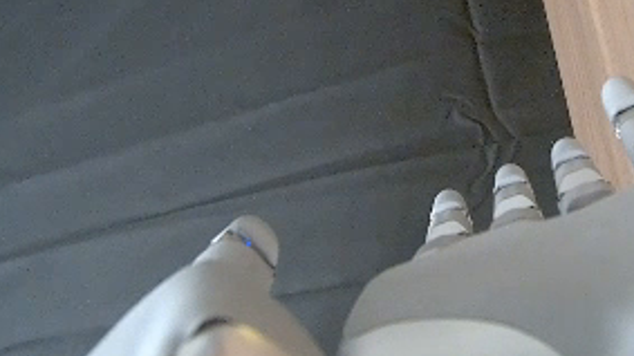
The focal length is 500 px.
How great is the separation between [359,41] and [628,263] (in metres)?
0.524

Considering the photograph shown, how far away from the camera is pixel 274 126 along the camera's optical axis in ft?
1.890

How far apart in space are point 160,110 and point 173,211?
0.114m

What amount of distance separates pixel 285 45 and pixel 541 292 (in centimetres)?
55.7

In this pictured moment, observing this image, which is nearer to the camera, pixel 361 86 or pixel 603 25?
pixel 603 25

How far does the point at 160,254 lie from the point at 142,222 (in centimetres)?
4.1

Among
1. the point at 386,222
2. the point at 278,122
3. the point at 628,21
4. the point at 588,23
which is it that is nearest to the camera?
the point at 628,21

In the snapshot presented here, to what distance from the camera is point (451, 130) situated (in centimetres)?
50.5

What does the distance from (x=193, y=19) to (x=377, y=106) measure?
26.2 cm

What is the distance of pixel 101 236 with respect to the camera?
62.4 cm

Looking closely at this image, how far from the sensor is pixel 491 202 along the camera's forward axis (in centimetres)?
47.9

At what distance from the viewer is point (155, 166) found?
2.034 ft

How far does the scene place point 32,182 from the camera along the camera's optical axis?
676 mm

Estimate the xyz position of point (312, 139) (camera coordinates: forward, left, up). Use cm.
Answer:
(55.7, 0.2, 4.0)

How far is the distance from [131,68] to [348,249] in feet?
1.133

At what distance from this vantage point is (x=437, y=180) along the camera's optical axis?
0.501 meters

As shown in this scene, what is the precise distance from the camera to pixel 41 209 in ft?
2.171

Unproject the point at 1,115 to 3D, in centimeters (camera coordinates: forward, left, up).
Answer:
(71.9, 37.3, 7.8)

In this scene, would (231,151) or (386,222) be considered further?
(231,151)

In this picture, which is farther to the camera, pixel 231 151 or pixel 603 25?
pixel 231 151

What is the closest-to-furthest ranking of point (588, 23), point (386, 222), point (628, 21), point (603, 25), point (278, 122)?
point (628, 21) < point (603, 25) < point (588, 23) < point (386, 222) < point (278, 122)

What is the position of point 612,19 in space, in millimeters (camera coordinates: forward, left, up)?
(262, -177, 87)

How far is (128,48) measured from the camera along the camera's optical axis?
0.671 meters
